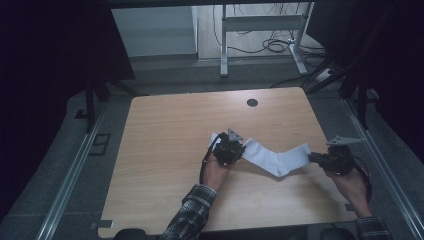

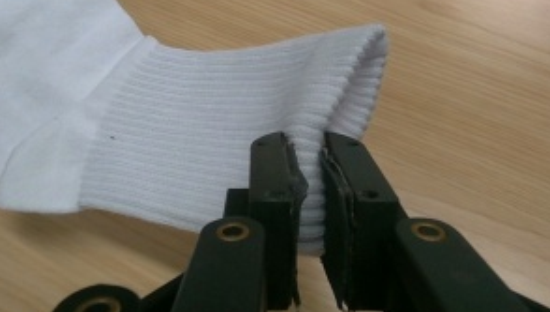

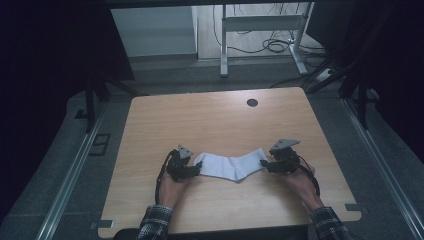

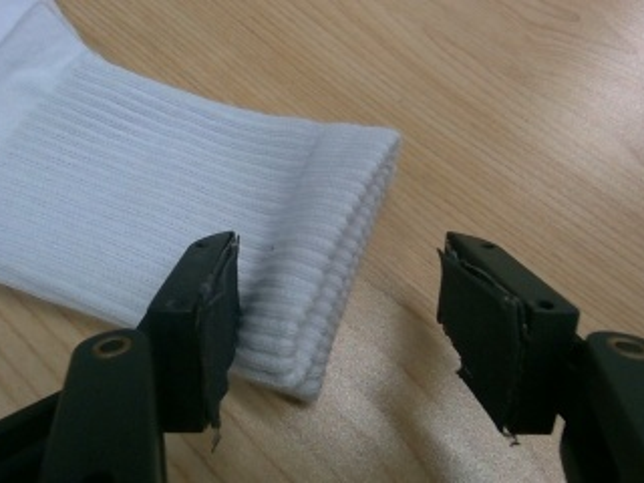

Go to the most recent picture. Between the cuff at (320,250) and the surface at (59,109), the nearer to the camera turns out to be the cuff at (320,250).
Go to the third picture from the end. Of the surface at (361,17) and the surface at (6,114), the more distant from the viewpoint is the surface at (361,17).
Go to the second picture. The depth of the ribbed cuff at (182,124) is fourteen centimetres.
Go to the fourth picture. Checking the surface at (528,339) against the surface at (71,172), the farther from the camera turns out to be the surface at (71,172).
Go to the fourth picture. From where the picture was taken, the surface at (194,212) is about twelve centimetres away.
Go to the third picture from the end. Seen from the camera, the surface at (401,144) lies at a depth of eighteen centimetres.
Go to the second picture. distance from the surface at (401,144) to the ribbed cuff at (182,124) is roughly nine centimetres
